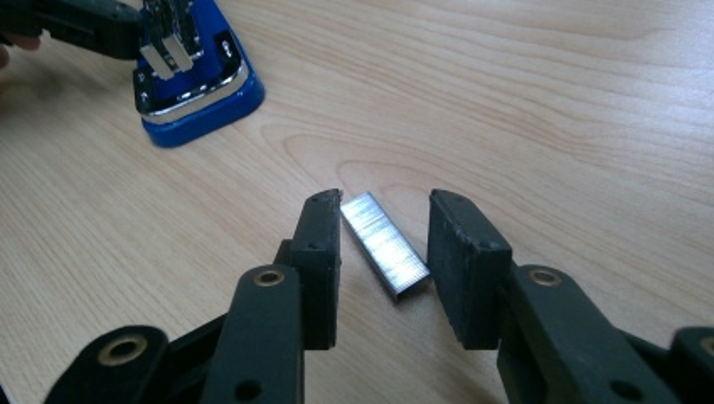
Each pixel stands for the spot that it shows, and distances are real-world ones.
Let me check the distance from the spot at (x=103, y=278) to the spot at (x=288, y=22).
Roughly 16.4 cm.
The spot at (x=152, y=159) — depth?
Roughly 16.8 cm.
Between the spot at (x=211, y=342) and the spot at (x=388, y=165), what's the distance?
Roughly 9.5 cm.
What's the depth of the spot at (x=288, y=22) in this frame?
Roughly 21.4 cm.
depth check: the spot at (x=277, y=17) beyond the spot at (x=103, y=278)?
Yes.
